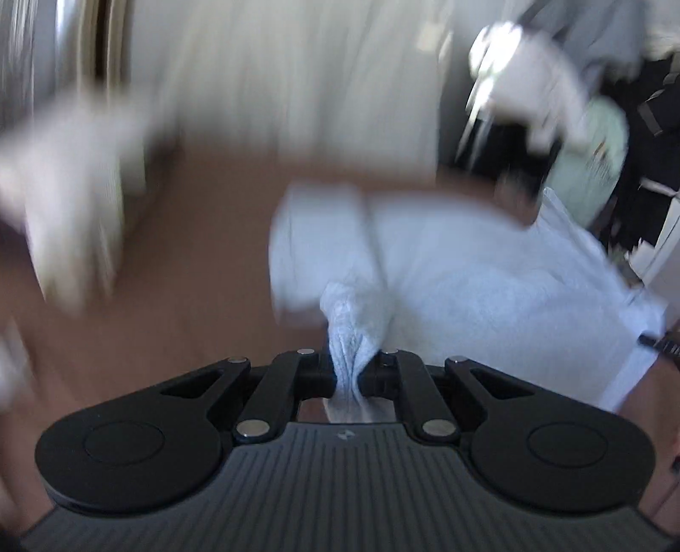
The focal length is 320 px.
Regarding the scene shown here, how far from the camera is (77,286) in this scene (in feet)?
0.894

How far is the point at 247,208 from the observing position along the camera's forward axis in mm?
455

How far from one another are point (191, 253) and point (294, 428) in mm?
353

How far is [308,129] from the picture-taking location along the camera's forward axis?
2.569 feet

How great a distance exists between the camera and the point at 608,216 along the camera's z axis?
133.2cm

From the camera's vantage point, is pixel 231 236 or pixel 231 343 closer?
pixel 231 343

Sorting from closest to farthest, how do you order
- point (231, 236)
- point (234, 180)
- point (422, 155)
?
point (231, 236)
point (234, 180)
point (422, 155)

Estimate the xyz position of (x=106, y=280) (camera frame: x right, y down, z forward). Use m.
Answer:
(-0.275, 0.014, 0.295)

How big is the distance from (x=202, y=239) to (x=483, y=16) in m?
1.230

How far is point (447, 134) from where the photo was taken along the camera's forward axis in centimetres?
104.0

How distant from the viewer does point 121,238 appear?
13.57 inches

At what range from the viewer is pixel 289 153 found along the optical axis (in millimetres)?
636

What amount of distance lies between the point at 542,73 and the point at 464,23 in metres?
0.363

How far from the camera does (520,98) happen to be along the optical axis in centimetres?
75.9

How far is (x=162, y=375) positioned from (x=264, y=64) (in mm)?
762

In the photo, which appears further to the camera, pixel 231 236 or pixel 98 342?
pixel 231 236

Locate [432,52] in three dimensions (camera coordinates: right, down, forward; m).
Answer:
(0.247, -0.612, 0.734)

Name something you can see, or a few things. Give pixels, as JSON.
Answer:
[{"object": "pale blue-white garment", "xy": [459, 271]}]
